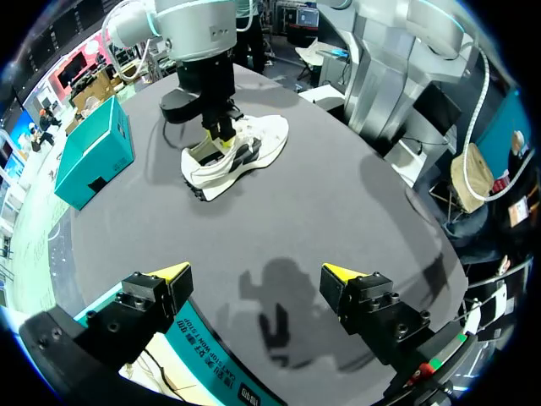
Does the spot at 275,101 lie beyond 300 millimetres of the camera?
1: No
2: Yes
2
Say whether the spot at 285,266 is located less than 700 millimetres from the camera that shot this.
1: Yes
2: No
1
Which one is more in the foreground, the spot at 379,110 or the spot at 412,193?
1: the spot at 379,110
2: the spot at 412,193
2
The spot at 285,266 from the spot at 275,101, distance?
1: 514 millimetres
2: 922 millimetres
1
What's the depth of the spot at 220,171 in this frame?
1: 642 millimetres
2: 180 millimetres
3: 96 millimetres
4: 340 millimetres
4
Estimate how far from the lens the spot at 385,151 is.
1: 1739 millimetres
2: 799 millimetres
2
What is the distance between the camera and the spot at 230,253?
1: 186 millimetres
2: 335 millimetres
2
